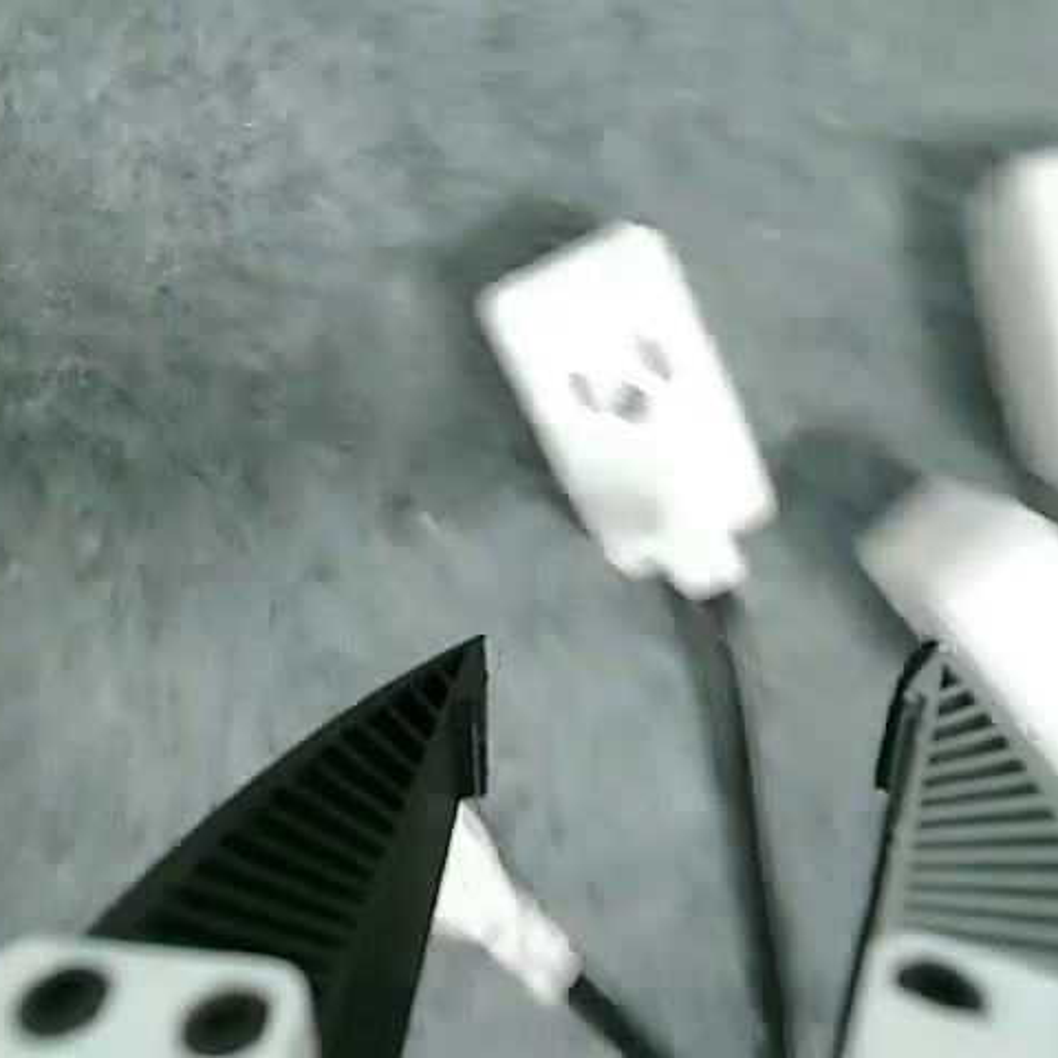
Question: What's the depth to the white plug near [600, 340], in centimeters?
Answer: Around 15.5 centimeters.

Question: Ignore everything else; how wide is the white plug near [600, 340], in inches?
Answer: Around 1.2 inches.

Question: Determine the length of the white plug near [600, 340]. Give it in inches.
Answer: Around 2.4 inches.

